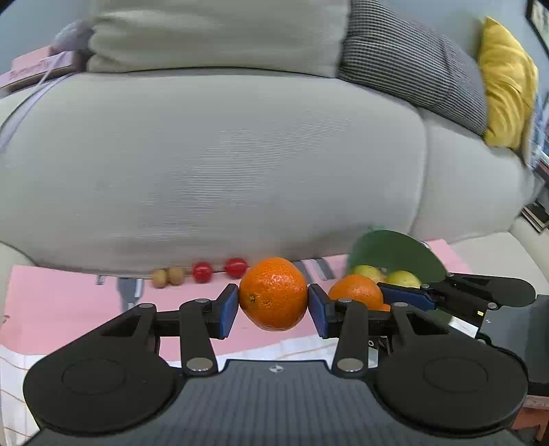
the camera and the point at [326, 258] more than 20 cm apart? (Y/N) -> Y.
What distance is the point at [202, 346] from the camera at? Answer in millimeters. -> 68 mm.
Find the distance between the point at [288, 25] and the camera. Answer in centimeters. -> 28.7 cm.
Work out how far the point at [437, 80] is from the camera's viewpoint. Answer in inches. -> 14.7 in.
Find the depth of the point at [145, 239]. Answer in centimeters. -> 32.8 cm.
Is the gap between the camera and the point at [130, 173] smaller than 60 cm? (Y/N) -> Y.
